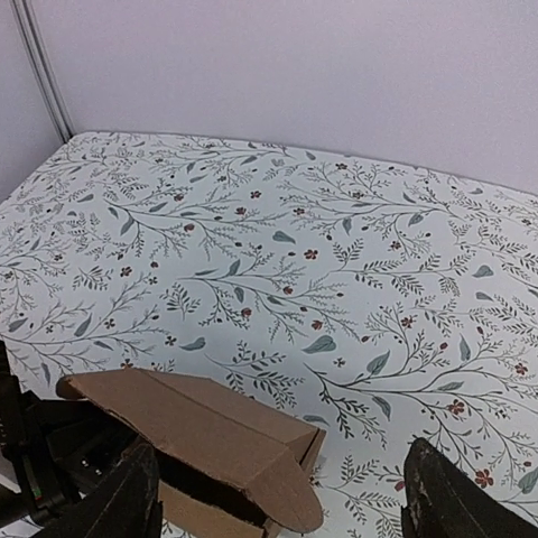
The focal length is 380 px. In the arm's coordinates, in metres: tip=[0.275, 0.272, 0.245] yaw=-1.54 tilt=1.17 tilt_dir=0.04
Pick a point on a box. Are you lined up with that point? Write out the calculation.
Box: at (235, 458)
Going straight down, the gripper lands at: (285, 501)
Offset right in the image: about -0.021 m
Offset up in the image: about 0.017 m
Image right, in the arm's axes = (cos(yaw), sin(yaw)) = (cos(-1.54), sin(-1.54)) = (0.031, -1.000)
Image up, in the arm's axes = (-sin(yaw), cos(yaw)) = (1.000, 0.031)
Move = offset right * image right + offset up * image up = -0.021 * (0.031, -1.000) + 0.017 * (1.000, 0.031) = (0.016, 0.022) m
New position = tip + move = (0.275, 0.272) + (0.016, 0.022) = (0.291, 0.294) m
Distance to move = sqrt(0.016^2 + 0.022^2) = 0.027 m
Lined up (within 0.02 m)? 0.027 >= 0.02, so no
